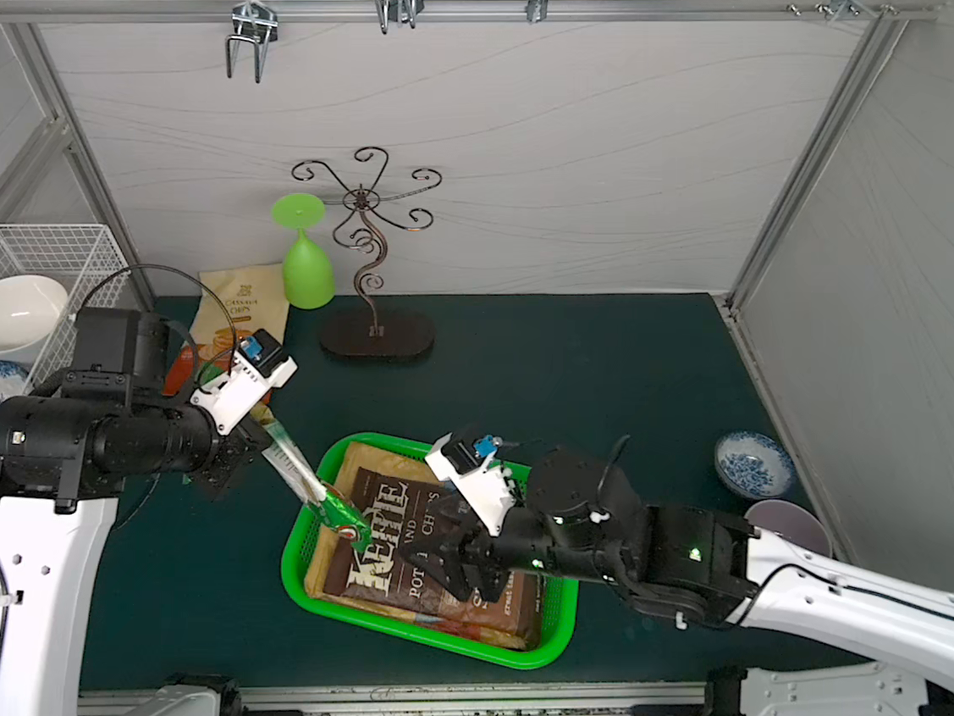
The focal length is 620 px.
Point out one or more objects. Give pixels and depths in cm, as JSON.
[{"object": "dark metal ornament stand", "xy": [372, 333], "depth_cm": 116.7}]
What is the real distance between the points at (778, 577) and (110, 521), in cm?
45.3
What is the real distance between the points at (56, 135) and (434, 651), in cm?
89.7
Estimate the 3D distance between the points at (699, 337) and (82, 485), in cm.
112.3
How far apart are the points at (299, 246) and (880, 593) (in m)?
0.789
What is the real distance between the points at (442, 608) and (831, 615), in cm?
44.5
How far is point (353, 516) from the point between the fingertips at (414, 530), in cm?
6.3
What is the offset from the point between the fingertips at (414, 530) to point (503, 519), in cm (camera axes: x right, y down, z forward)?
8.0, -2.9, -7.2
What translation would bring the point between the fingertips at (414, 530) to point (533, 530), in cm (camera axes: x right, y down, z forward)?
10.4, -2.5, -9.1
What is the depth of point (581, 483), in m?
0.462
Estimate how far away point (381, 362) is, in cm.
114.2
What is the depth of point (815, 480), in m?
1.052
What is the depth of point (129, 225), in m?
1.123
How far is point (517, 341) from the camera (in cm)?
118.8
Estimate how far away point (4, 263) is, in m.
0.791
